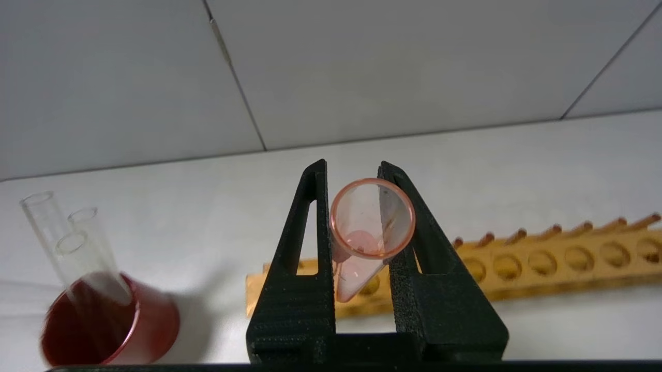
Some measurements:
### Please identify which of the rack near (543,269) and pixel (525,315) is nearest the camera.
the rack near (543,269)

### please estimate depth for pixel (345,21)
roughly 29.7 cm

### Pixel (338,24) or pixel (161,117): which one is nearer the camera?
pixel (338,24)

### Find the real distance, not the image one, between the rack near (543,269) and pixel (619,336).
roughly 13.4 cm

